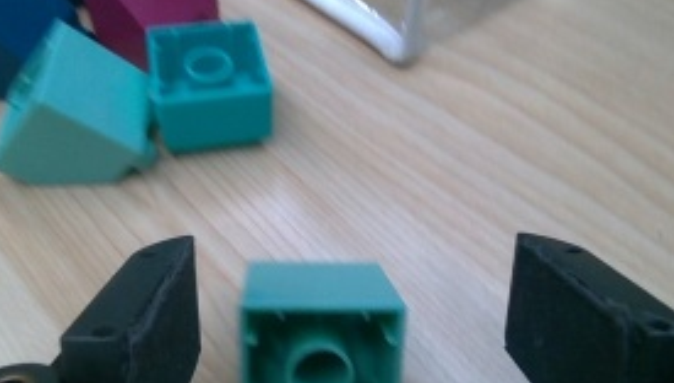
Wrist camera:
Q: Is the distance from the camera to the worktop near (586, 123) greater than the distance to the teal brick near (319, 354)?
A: Yes
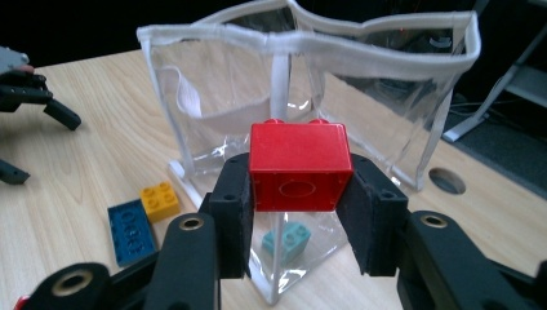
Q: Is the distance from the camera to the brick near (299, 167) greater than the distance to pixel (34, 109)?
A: No
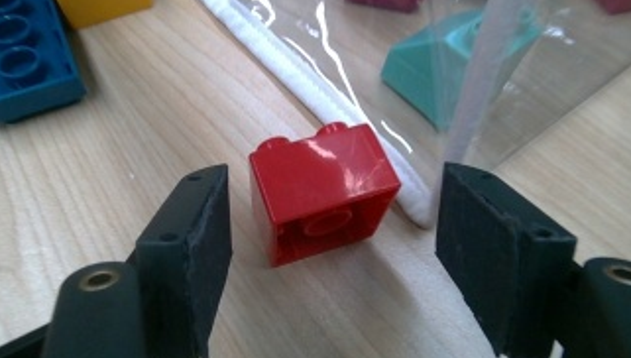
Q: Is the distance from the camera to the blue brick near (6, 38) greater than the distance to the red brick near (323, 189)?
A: Yes
